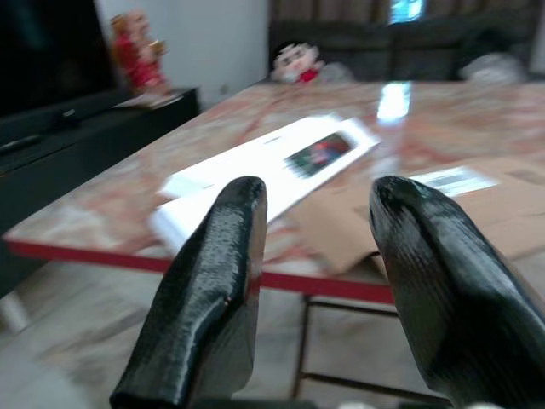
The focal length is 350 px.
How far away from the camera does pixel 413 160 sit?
442mm

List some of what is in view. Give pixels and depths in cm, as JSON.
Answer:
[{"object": "long white cardboard box", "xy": [272, 163], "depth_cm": 37.3}]

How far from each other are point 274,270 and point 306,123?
0.276 meters

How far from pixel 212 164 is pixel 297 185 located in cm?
9.4

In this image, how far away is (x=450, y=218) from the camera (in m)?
0.069

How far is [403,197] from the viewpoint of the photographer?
0.258 ft

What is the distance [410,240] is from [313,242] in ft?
0.689

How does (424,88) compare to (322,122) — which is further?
(424,88)

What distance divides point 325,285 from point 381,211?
17.4 centimetres

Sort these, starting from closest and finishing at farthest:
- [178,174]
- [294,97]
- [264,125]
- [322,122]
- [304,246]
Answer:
1. [304,246]
2. [178,174]
3. [322,122]
4. [264,125]
5. [294,97]

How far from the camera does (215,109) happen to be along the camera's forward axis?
30.71 inches

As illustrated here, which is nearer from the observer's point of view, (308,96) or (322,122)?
(322,122)

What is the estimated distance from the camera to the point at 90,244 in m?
0.306

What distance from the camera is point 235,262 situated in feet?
0.197

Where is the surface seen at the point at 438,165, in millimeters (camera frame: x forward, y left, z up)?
(423, -204, 42)

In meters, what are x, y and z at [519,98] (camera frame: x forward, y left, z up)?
(0.801, -0.573, 0.237)

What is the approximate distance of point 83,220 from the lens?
349 mm

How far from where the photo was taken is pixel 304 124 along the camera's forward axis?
1.569 ft
